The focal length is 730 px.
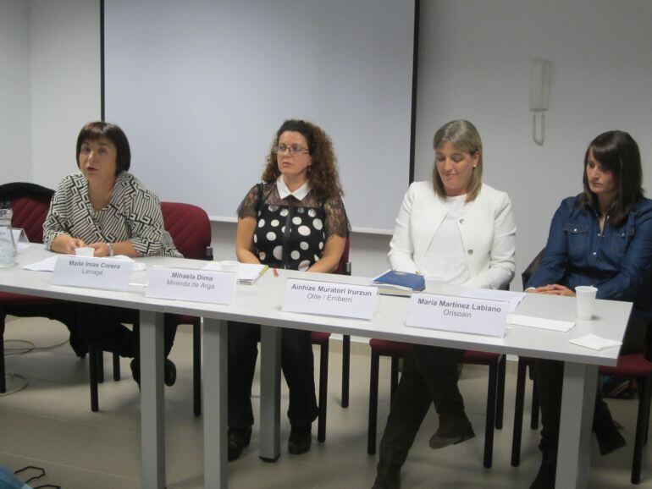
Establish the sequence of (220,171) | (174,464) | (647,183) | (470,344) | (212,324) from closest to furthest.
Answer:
1. (470,344)
2. (212,324)
3. (174,464)
4. (647,183)
5. (220,171)

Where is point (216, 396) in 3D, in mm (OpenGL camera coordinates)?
(-331, -459, -2211)

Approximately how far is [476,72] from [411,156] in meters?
0.50

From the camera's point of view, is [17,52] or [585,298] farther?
[17,52]

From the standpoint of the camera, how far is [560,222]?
2.75 m

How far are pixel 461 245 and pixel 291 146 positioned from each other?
77 cm

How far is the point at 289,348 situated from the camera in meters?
2.64

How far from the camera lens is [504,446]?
111 inches

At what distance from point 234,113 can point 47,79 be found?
1.29 metres

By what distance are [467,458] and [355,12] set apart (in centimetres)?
216

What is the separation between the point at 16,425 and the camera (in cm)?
289

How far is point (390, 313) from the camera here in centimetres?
207

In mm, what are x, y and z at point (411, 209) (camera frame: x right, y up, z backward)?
(335, 137, -2855)

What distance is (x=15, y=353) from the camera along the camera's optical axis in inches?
151

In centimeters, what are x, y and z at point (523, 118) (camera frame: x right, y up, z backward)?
(94, 60, -349)

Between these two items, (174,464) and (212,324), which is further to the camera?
(174,464)

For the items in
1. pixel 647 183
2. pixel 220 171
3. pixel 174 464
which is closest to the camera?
pixel 174 464

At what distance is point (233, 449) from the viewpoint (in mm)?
2617

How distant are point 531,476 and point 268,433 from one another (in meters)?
0.93

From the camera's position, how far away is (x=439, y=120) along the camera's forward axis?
3617 mm

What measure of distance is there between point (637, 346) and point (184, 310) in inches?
60.5

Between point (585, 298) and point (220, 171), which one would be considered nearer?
point (585, 298)

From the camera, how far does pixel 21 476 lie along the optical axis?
2.46 m
